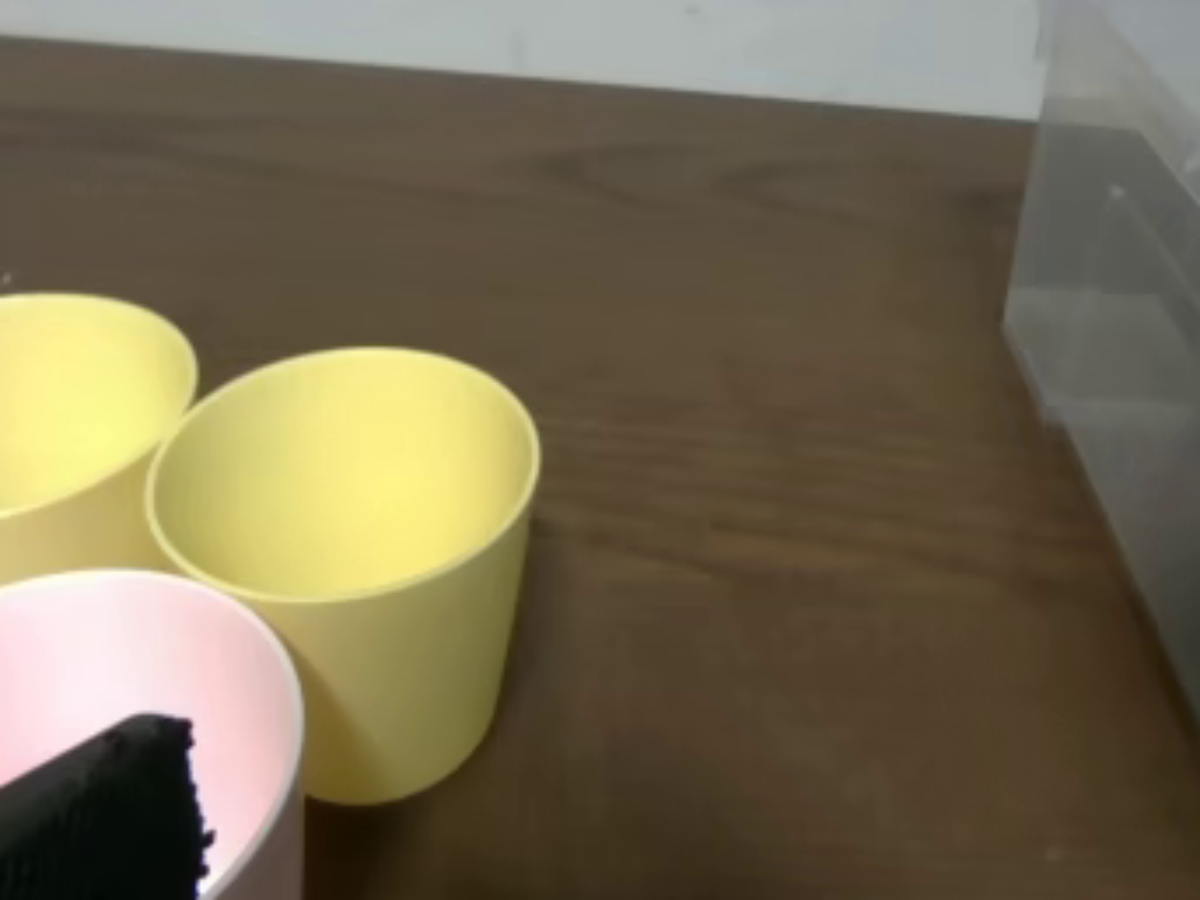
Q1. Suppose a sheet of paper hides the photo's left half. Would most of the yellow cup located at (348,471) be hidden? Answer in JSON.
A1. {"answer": "yes"}

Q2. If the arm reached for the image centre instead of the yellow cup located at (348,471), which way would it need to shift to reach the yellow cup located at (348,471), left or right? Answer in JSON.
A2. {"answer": "left"}

